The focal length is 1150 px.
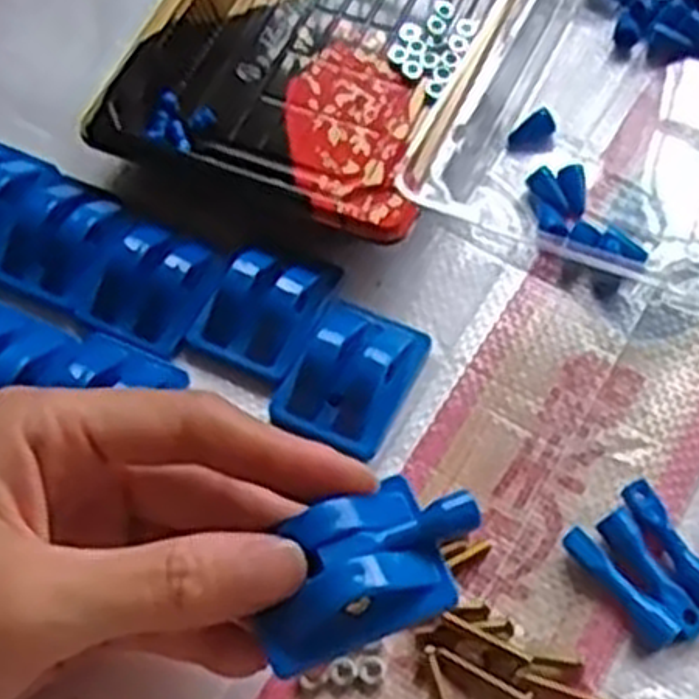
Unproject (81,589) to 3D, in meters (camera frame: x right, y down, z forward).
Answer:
(-0.056, 0.050, 0.244)

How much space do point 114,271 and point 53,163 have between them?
0.059 m

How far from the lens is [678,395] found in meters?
0.337

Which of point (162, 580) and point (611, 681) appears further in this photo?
point (611, 681)

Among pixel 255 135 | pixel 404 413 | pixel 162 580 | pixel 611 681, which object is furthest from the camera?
pixel 255 135

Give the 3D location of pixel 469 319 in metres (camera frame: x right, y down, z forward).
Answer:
(0.038, -0.010, 0.359)

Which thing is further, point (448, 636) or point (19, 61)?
point (19, 61)

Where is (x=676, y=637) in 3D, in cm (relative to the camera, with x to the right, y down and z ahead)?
(8.5, 7.4, 29.9)

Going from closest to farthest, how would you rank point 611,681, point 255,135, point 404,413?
point 611,681, point 404,413, point 255,135

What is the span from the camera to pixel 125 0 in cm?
42.6

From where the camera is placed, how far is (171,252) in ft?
1.160

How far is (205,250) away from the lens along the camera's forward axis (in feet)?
1.172

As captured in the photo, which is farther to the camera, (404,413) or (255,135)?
(255,135)

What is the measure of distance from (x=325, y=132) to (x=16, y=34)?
0.124 meters

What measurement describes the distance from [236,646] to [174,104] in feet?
0.665

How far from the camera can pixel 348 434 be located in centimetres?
33.0

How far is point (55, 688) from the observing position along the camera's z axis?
0.298 metres

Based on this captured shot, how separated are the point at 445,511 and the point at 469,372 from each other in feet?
0.297

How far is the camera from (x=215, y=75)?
0.401 metres

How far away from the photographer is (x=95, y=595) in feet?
0.800

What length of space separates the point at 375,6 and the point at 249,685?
0.244 metres

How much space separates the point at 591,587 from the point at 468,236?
0.391 feet

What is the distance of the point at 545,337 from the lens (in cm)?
35.1
